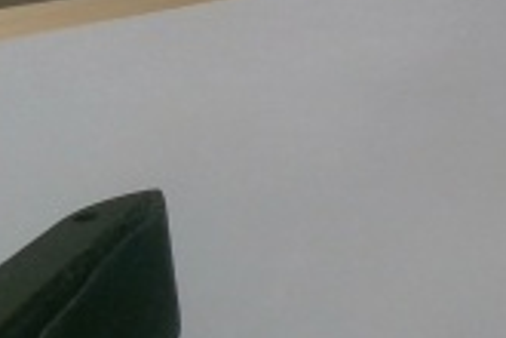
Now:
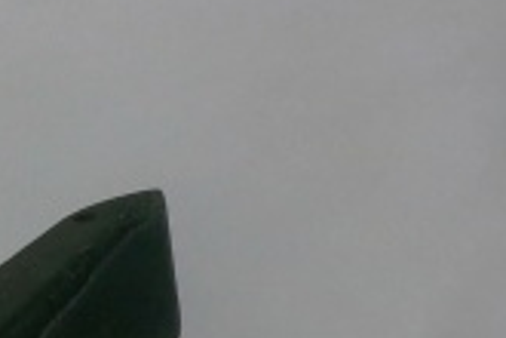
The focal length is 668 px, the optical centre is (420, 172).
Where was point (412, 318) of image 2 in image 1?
out of view
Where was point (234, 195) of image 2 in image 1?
[416, 223]
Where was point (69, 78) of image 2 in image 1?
[279, 132]
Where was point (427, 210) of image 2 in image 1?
out of view
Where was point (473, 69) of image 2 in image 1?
out of view
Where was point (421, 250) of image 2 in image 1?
out of view
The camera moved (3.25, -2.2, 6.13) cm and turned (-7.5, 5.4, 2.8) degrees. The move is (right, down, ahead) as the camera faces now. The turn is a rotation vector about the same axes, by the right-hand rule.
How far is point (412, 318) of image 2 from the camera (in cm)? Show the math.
Same point in image 1: out of view, so can't triangulate
Depth ≈ 18.9 cm
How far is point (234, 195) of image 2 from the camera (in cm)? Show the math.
Same point in image 1: (416, 223)
Lens distortion: small
Without the rotation = (416, 223) rotated by (7.5, -5.4, -2.8) degrees = (353, 137)
Shift in x = 353 - 234 = 119 px
Pixels from centre = 353 - 420 = -67 px
Depth = (focal length · move right - pixels from centre · move ahead) / shift = (668 · 3.25 - (-67) · 6.13) / 119 = (2171 - (-410.71)) / 119 = 2581.71 / 119 = 21.7 cm
